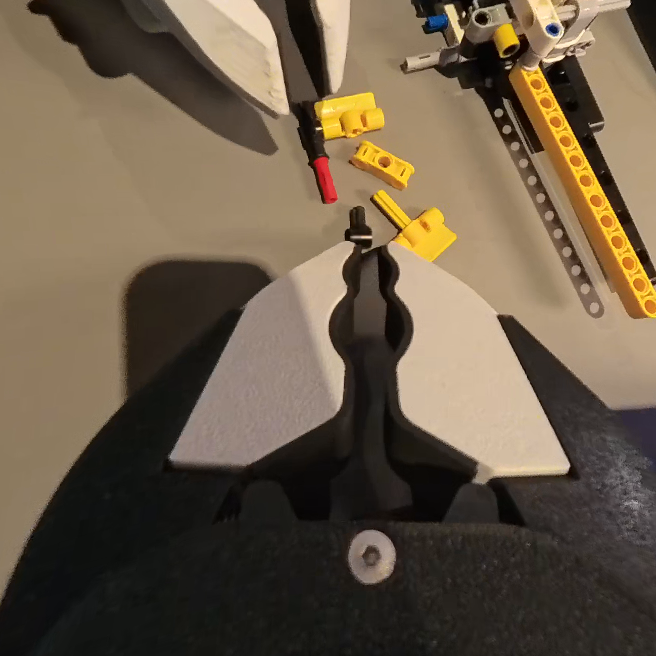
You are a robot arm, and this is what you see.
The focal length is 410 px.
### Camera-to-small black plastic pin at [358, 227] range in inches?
5.7

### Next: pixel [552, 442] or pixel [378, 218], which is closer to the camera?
pixel [552, 442]

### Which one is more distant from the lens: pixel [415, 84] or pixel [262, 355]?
pixel [415, 84]

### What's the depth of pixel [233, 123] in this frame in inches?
5.9

